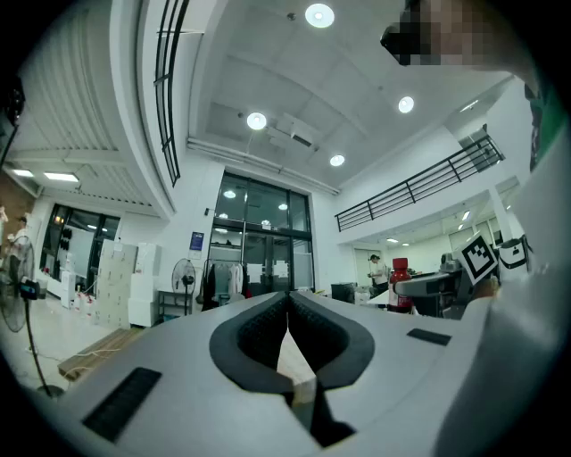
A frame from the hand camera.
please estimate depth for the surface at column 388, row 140 Maybe 4.27 meters.
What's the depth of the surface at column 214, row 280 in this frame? I'd estimate 2.96 meters.
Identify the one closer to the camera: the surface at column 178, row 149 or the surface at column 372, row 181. Going with the surface at column 178, row 149.
